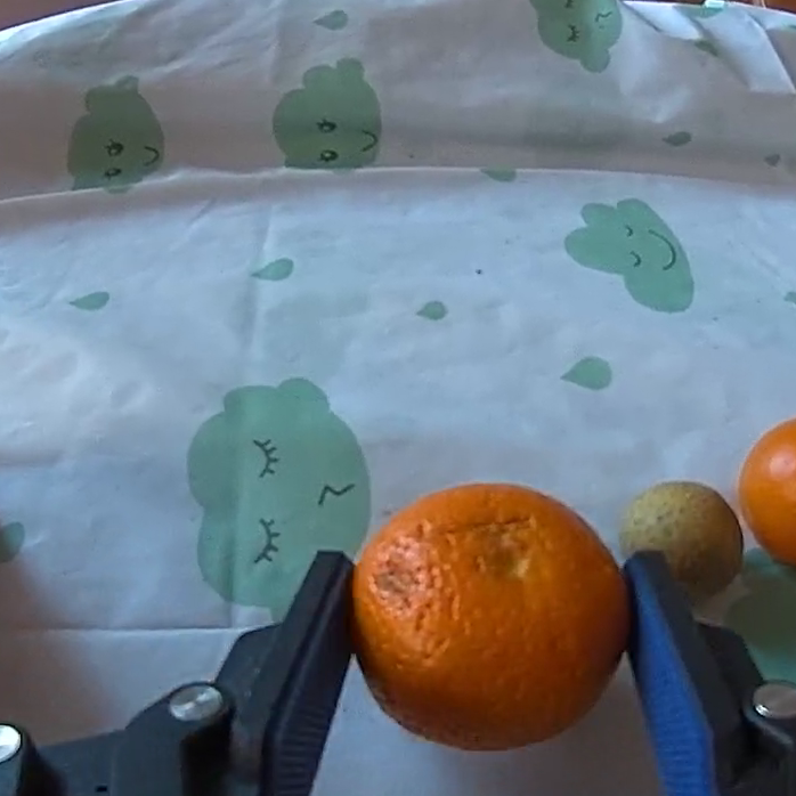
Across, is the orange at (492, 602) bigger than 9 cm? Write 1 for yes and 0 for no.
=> 0
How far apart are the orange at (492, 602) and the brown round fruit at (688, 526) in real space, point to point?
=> They're about 5.6 cm apart.
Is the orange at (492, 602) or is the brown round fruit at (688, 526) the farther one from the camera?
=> It would be the brown round fruit.
